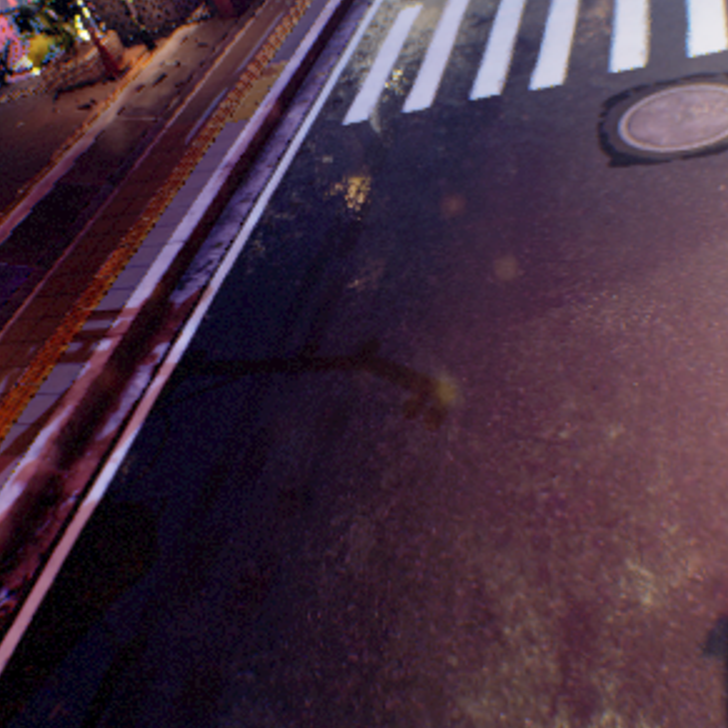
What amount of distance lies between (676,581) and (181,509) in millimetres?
3241

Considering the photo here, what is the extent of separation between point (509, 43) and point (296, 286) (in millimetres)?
4359

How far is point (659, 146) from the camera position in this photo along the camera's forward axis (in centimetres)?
690

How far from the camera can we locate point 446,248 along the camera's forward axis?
22.6 ft

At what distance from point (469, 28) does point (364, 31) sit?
1.87 m

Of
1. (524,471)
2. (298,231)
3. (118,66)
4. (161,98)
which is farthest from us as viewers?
(118,66)

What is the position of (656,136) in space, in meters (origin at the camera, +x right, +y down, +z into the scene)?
(2.53, -2.02, 7.01)

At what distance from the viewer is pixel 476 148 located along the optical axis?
787cm

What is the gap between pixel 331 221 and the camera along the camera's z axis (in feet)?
25.7

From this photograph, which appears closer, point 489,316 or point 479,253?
point 489,316

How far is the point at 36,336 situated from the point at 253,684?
4.57 metres

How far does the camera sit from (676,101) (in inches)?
287

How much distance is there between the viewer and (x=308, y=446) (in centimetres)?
581

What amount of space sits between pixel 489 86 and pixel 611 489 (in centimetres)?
543

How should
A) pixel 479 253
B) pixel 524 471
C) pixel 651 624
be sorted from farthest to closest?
pixel 479 253, pixel 524 471, pixel 651 624

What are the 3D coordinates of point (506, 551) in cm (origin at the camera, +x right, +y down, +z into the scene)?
(78, 103, 474)

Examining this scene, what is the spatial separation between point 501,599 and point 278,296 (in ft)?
11.8

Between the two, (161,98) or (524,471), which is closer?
(524,471)

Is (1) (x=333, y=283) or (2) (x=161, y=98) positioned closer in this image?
(1) (x=333, y=283)

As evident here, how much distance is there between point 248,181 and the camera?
29.6ft

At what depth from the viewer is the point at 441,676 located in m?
4.37

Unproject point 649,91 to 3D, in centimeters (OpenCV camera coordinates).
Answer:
(267, -261, 755)

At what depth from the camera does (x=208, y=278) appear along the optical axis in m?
7.85
